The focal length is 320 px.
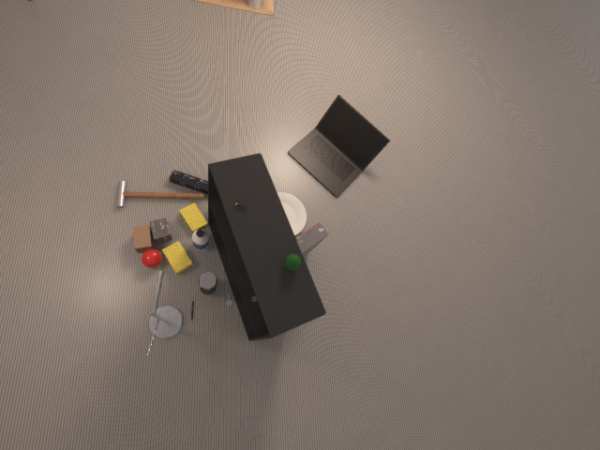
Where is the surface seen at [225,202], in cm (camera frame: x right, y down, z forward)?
(-20.8, -6.2, 90.6)

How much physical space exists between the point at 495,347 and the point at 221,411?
49.77 inches

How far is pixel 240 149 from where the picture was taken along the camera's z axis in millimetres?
1541

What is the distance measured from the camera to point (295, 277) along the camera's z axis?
88.4 centimetres

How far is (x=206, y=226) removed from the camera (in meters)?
1.373

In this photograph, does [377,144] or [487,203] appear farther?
[487,203]

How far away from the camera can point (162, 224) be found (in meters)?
1.260

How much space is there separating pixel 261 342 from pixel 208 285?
32.1 centimetres

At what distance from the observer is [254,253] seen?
2.879 ft

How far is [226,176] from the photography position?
3.063 ft

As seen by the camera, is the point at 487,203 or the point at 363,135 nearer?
the point at 363,135

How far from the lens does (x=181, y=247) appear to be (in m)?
1.279

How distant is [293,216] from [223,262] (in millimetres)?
382

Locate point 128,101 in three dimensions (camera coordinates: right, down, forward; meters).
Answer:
(-0.780, -0.562, 1.477)

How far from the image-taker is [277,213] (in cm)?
93.5

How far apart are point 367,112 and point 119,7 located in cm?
139.5

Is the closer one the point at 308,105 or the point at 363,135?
the point at 363,135

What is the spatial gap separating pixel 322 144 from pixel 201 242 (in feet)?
2.635

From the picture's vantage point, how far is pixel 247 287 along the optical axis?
3.554ft

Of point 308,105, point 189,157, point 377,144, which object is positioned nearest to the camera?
point 189,157

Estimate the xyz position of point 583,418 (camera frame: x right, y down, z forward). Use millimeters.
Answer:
(1334, 911, 1523)

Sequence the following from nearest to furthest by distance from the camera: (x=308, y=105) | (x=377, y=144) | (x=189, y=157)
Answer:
(x=189, y=157) < (x=377, y=144) < (x=308, y=105)

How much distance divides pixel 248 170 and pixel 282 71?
106.1 cm
